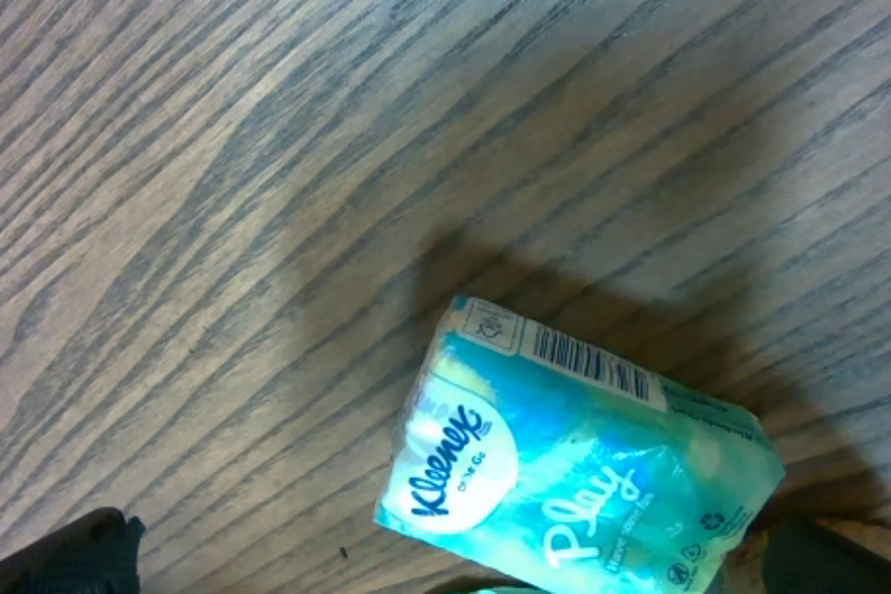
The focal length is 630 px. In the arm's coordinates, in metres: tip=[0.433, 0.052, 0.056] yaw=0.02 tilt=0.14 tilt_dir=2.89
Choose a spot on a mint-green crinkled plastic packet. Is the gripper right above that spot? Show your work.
Mint-green crinkled plastic packet: pixel (581, 474)
Spot straight below the gripper: (489, 422)
Error right in the picture ≈ 0.019 m
Error up in the picture ≈ -0.010 m
Picture right, in the arm's axes = (cos(yaw), sin(yaw)) = (cos(0.02), sin(0.02)) = (1.000, 0.020)
Picture up, in the arm's axes = (-sin(yaw), cos(yaw)) = (-0.020, 1.000)
Move = error right · picture right + error up · picture up = 0.019 · (1.000, 0.020) + (-0.010) · (-0.020, 1.000) = (0.019, -0.010) m
Goal = tip + move = (0.433, 0.052) + (0.019, -0.010) = (0.452, 0.042) m
Length of the move = √(0.019² + (-0.010)²) = 0.021 m
Lined up (within 0.02 m)? 0.021 ≥ 0.02, so no
